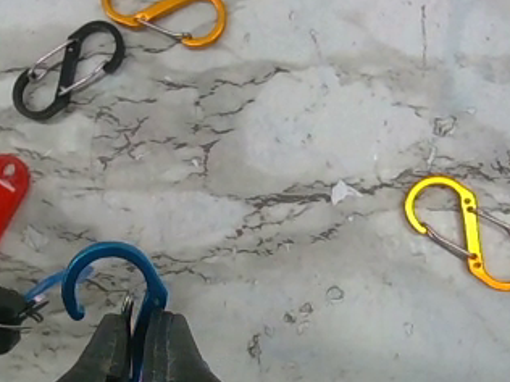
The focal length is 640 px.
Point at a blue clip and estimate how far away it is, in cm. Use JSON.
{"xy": [157, 295], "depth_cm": 14.7}
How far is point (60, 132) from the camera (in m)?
0.259
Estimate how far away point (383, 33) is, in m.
0.233
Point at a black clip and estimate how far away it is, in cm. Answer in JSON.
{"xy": [75, 45], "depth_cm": 25.5}
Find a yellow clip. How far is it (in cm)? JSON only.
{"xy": [468, 203], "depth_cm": 22.1}
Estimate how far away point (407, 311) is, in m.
0.229
